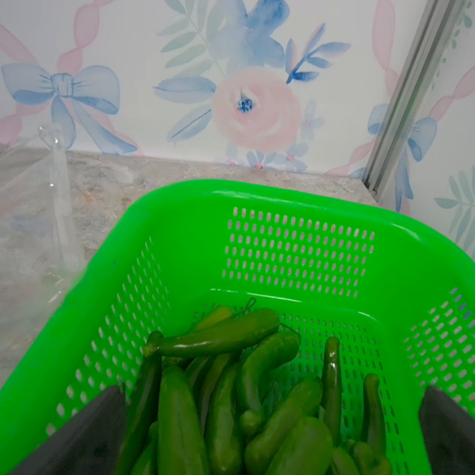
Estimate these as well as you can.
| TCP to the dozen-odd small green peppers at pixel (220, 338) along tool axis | 94 millimetres |
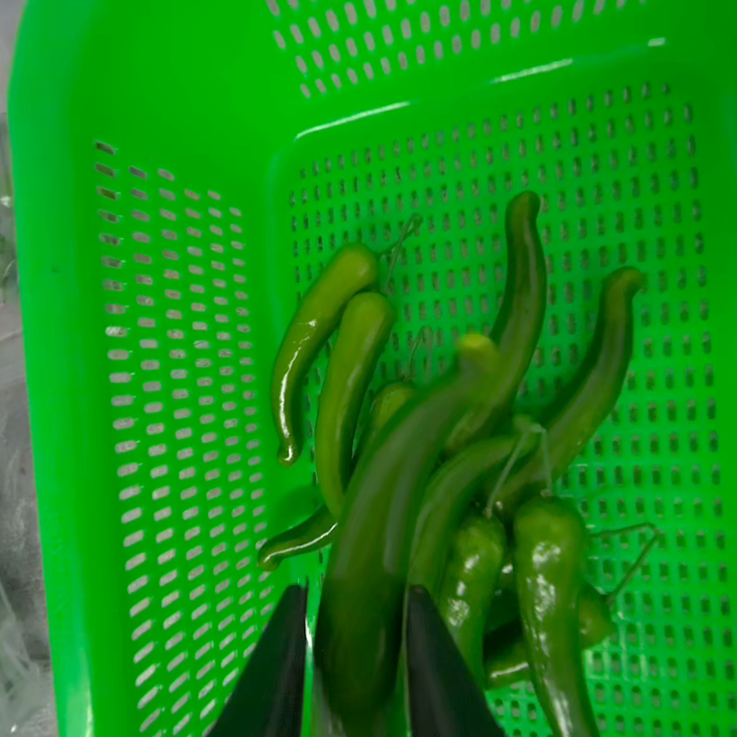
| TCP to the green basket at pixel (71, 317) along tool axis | 59 millimetres |
